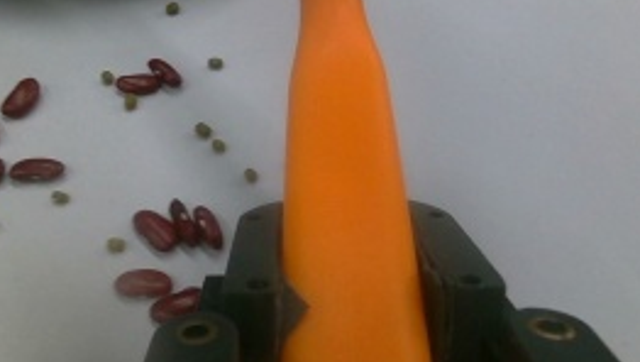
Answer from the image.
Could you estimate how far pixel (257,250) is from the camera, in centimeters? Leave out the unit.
8.6

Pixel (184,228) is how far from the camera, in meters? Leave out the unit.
0.154

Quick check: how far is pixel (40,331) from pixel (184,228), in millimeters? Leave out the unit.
47

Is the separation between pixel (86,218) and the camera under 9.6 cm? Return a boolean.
false

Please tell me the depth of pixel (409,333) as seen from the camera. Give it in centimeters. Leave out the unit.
7.5

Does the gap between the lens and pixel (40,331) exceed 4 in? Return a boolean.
true

